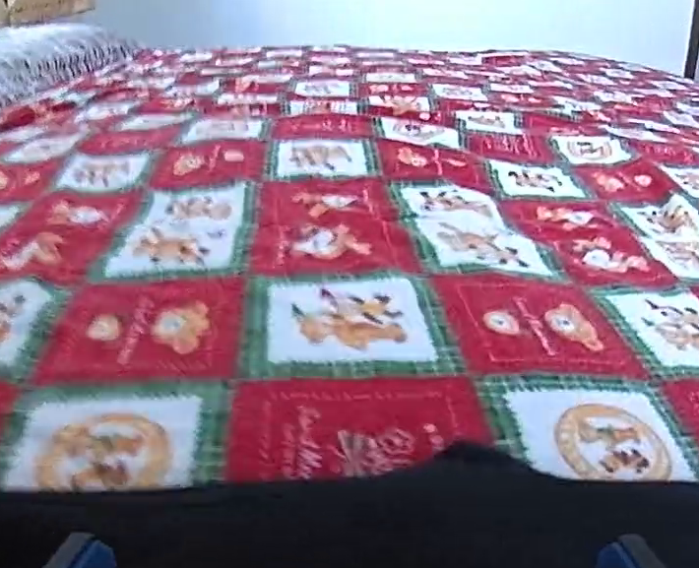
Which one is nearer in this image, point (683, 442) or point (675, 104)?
point (683, 442)

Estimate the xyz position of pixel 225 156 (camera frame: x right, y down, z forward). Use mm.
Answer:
(-108, -114, 517)

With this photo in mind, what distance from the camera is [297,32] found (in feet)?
7.142

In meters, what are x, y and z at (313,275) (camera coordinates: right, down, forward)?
(-0.019, -0.005, 0.327)

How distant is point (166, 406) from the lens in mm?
227

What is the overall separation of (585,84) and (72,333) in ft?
3.486

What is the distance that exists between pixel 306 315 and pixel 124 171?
0.954 feet

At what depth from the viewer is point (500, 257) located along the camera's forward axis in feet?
1.201

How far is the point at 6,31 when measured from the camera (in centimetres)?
106.6

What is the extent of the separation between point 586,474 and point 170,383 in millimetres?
168

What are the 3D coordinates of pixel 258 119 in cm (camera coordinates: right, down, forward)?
(-9.6, -17.7, 62.5)

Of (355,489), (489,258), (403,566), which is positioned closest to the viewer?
(403,566)

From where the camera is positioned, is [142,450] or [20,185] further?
[20,185]

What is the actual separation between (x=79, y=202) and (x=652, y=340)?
1.340 ft

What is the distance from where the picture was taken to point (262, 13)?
2.132 meters

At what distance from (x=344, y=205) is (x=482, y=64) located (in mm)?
943

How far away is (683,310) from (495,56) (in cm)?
114.5

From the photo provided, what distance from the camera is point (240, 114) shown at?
0.658 metres

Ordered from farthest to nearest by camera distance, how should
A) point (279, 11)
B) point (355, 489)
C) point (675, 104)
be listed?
point (279, 11), point (675, 104), point (355, 489)

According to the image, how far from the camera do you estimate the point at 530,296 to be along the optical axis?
1.045 ft

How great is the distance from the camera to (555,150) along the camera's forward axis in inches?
23.88

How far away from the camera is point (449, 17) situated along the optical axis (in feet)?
7.123

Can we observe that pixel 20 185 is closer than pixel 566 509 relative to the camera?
No
